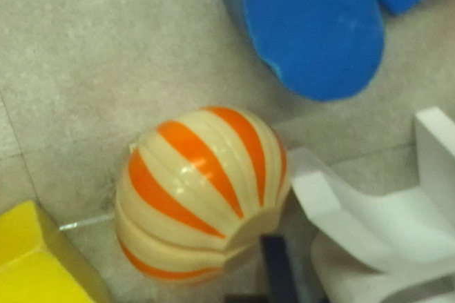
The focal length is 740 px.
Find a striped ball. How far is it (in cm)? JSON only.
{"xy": [206, 183], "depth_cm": 19.4}
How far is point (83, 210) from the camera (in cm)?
24.4
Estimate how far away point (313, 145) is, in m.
0.244
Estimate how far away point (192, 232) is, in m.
0.198
